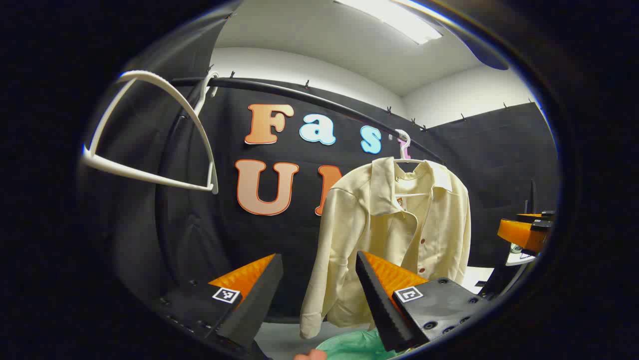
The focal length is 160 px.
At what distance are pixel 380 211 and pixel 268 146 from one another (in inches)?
27.30

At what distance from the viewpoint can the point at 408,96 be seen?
2.25 meters

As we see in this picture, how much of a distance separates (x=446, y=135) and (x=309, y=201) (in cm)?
141.0

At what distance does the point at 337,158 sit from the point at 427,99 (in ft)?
7.98

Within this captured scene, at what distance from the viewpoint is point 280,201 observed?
0.77 metres

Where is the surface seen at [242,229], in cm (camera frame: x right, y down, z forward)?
(-39.2, 27.6, 71.4)

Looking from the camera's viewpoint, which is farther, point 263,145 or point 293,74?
point 293,74

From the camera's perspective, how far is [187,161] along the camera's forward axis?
1.988 ft

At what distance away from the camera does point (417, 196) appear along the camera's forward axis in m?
0.34

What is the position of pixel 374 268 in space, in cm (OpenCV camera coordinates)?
(4.5, 8.0, 10.7)

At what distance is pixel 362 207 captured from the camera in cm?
34.3

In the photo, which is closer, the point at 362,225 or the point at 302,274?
the point at 362,225

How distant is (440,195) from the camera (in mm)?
314

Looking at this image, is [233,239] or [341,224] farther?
[233,239]

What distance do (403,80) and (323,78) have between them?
4.935ft

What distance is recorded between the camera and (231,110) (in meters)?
0.76

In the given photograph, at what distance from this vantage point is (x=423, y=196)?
0.33 meters

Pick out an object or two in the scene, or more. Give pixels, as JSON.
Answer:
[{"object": "bare hanger", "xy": [153, 178]}]
